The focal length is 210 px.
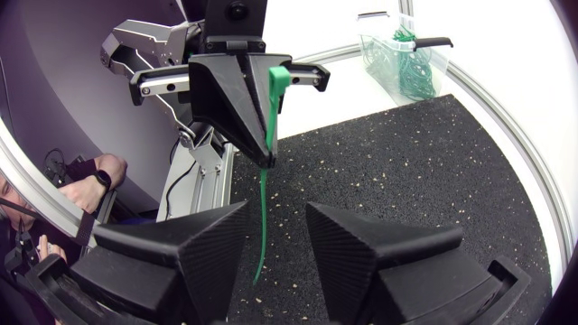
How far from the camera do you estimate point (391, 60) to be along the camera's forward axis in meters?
0.37

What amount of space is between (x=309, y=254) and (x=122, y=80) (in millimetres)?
1810

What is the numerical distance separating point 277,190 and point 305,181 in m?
0.05

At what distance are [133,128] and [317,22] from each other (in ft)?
4.94

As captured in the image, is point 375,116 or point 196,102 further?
point 375,116

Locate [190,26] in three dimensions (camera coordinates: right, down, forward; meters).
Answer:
(-0.103, -0.143, 0.185)

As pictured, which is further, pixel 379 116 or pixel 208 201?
pixel 379 116

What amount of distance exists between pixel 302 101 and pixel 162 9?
2.63 metres

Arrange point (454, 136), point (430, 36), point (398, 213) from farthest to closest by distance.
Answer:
point (430, 36) → point (454, 136) → point (398, 213)

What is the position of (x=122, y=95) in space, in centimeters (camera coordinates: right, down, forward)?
(-126.3, -45.7, 123.6)

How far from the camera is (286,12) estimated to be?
1.894ft

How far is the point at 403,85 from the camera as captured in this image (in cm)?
38.6

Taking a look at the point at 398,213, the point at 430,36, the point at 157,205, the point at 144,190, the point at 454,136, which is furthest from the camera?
the point at 157,205

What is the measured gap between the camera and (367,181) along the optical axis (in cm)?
32.7

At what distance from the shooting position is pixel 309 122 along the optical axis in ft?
1.61

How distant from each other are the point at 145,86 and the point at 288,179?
1.000 feet

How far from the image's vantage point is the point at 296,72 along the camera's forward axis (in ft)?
0.55

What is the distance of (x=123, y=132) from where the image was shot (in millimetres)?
1207

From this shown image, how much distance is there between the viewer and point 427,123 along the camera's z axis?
35.8 cm

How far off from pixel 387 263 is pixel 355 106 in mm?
491

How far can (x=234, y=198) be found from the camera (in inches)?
15.49

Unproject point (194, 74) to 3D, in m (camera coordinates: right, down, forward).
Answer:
(-0.055, -0.050, 0.116)

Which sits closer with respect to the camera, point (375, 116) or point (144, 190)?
point (375, 116)
